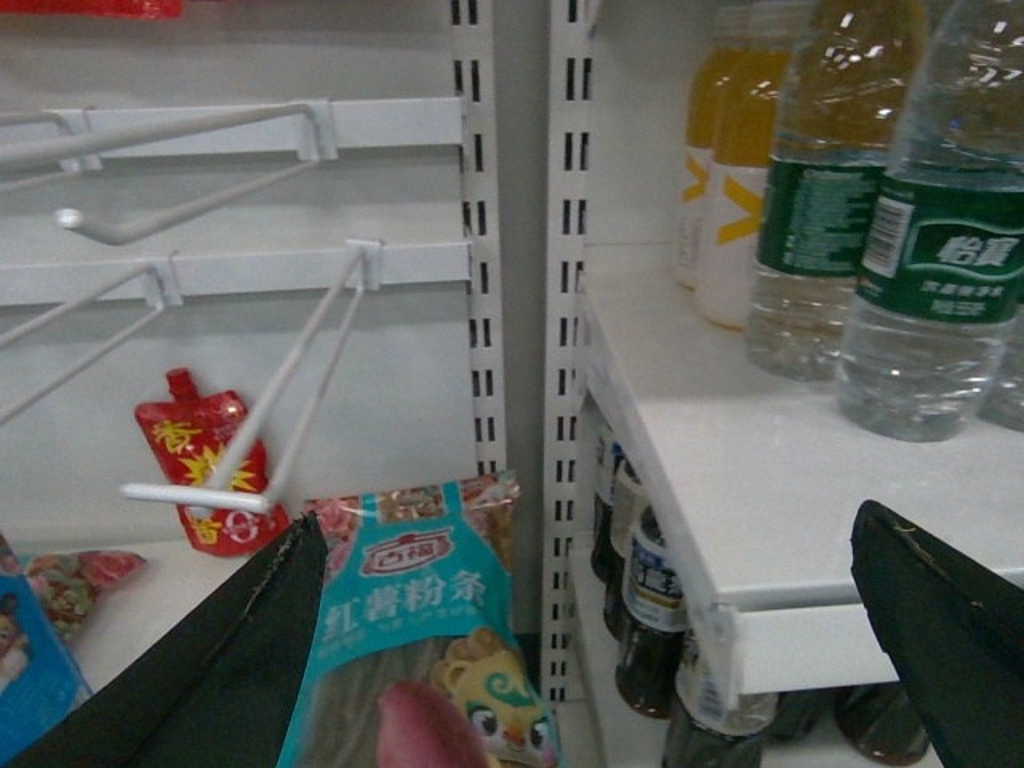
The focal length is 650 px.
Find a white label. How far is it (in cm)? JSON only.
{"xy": [730, 231], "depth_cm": 38.4}
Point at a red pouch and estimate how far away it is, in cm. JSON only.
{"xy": [186, 431], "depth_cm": 53.7}
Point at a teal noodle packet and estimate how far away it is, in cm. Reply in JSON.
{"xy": [418, 591], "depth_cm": 47.9}
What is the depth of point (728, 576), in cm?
23.3
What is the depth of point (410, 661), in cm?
42.5
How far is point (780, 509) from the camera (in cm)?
26.8
